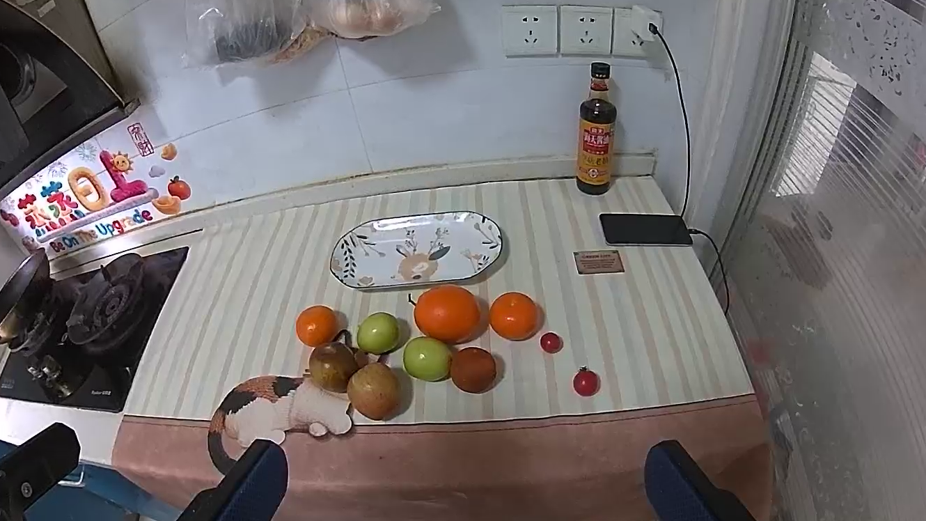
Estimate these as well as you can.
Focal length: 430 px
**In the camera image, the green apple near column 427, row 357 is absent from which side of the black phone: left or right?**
right

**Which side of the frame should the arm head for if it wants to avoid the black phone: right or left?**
left

